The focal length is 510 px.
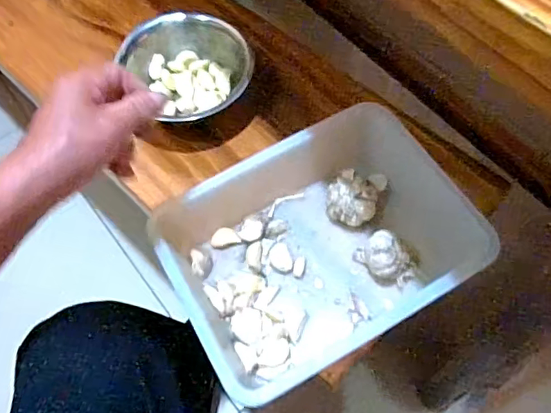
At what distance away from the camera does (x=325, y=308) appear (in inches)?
19.71

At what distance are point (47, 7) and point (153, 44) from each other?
0.791 ft

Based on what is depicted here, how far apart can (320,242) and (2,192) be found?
1.016ft

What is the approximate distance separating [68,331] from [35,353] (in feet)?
0.100

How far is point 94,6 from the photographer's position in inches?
29.11

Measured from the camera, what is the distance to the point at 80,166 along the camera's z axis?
0.348 meters

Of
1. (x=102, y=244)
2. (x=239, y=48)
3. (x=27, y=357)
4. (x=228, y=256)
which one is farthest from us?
(x=102, y=244)

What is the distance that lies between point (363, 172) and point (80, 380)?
0.344 m

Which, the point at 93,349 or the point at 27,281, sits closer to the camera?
the point at 93,349

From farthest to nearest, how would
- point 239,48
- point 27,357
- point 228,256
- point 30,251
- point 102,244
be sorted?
point 102,244 → point 30,251 → point 239,48 → point 228,256 → point 27,357

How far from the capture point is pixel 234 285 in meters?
0.511

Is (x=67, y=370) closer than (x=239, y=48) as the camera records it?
Yes

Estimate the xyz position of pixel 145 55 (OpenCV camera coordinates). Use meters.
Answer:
(-0.158, -0.184, 0.624)

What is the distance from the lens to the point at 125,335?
479 millimetres

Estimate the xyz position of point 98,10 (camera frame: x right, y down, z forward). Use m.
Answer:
(-0.256, -0.283, 0.738)

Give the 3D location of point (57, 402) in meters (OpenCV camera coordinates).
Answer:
(-0.187, 0.169, 0.440)

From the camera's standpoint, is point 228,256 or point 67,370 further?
point 228,256

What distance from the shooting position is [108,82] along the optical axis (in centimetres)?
37.8

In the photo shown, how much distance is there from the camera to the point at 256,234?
535 mm

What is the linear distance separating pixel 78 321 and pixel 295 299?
0.665ft

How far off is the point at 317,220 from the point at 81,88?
279mm

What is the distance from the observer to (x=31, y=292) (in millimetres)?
1062

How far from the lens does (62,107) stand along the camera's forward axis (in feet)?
1.139
